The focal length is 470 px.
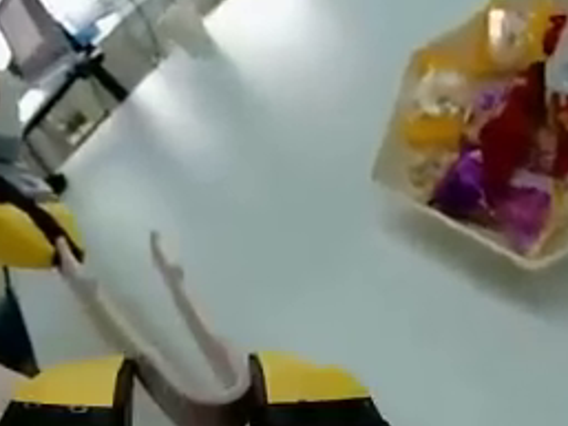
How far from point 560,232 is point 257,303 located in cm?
18.4

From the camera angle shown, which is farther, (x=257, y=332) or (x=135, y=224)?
(x=135, y=224)

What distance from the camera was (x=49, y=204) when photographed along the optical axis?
0.22 metres

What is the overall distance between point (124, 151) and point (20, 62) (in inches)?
26.42

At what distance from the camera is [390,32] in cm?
42.4

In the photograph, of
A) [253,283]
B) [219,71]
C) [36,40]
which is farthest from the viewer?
[36,40]

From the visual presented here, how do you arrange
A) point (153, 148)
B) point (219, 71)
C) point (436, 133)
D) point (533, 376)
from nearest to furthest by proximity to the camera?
point (533, 376) < point (436, 133) < point (153, 148) < point (219, 71)

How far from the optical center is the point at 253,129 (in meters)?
0.46

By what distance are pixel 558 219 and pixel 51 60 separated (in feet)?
3.42

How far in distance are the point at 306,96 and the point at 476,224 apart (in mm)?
266

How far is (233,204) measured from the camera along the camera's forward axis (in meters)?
0.39

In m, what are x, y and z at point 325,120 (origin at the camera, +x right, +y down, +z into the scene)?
(0.036, -0.077, 0.391)

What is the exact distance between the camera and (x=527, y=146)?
211 millimetres

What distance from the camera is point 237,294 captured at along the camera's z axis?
0.31m

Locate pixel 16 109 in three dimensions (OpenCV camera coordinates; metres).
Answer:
(-0.168, -0.063, 0.258)

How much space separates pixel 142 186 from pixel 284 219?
24.4 cm

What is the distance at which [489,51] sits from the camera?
0.907ft

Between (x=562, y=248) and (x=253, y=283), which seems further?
(x=253, y=283)

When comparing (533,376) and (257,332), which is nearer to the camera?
(533,376)

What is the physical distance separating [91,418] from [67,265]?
12.5 cm

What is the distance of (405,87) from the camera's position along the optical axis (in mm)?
296

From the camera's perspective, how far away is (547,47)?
25.0 centimetres

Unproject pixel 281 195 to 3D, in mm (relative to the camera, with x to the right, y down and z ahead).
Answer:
(-2, -13, 358)
